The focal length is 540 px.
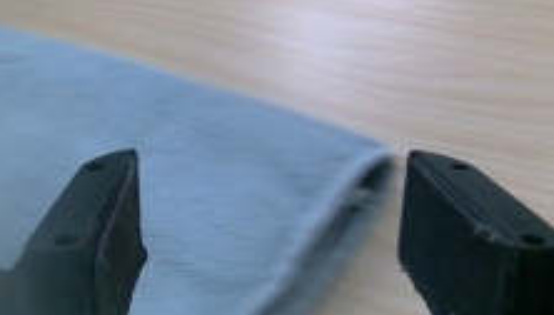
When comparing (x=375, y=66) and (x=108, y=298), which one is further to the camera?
(x=375, y=66)

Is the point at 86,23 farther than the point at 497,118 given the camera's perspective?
Yes

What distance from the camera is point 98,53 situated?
1.226 ft

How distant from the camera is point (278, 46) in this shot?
0.347 meters

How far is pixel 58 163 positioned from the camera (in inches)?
11.77

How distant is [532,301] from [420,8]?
0.302 meters

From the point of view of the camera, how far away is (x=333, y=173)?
0.821 ft

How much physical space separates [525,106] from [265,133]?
0.414ft

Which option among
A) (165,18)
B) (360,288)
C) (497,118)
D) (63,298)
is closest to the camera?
(63,298)

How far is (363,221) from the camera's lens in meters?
0.240

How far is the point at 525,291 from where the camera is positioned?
0.236ft

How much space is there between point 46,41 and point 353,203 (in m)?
0.279

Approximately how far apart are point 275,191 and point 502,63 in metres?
0.142

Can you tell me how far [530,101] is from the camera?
10.87 inches

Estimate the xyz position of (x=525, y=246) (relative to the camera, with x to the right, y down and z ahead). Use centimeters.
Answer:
(3.1, 1.1, 7.1)

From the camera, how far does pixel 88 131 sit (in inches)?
12.41

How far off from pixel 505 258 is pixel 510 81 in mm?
240

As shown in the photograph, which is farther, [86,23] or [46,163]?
[86,23]

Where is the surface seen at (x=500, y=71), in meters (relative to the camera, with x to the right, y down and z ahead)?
(0.116, -0.045, 0.295)

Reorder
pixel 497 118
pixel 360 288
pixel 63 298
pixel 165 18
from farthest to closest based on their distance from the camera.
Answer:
pixel 165 18 > pixel 497 118 > pixel 360 288 > pixel 63 298

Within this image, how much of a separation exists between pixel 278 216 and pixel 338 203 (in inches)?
1.09

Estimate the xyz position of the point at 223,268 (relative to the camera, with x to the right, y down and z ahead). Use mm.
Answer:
(-24, 48, 232)

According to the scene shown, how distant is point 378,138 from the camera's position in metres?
0.274
